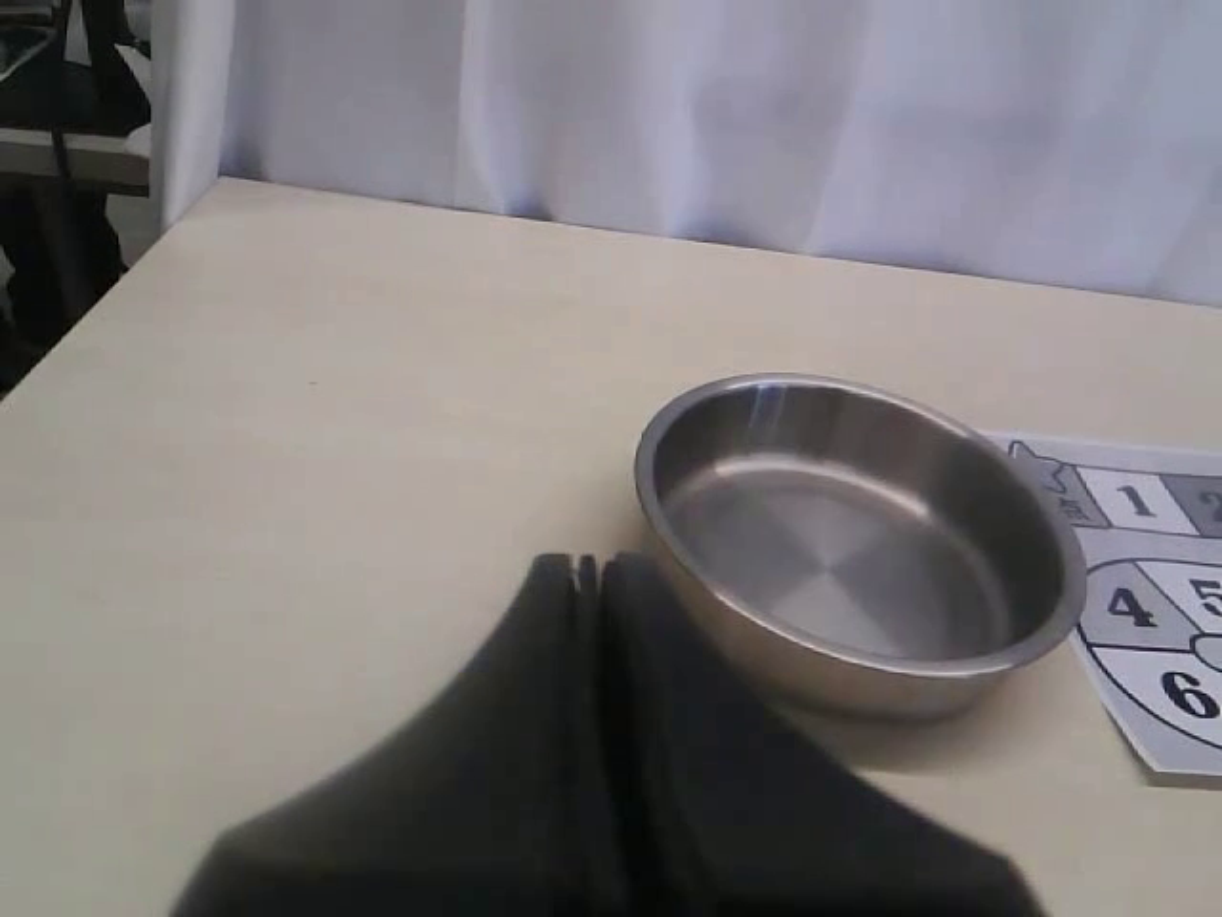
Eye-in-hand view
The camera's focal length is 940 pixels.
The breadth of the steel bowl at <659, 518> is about 6.6 in.
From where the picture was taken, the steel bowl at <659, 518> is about 13.9 in away.
